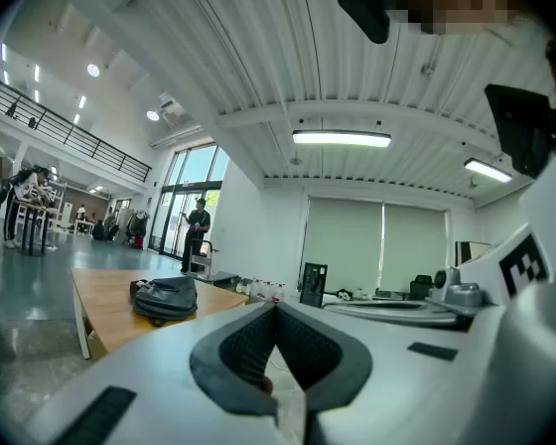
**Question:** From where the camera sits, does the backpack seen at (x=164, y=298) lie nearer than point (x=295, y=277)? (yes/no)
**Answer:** Yes.

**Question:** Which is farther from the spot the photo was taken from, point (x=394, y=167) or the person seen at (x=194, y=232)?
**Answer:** person seen at (x=194, y=232)

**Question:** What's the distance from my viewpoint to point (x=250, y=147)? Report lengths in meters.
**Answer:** 2.54

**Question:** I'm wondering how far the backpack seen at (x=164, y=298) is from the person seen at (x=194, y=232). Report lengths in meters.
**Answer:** 2.55

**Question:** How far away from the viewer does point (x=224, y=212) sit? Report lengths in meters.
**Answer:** 3.84

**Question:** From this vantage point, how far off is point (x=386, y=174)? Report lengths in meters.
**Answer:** 2.58

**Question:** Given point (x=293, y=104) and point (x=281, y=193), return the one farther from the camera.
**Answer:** point (x=281, y=193)

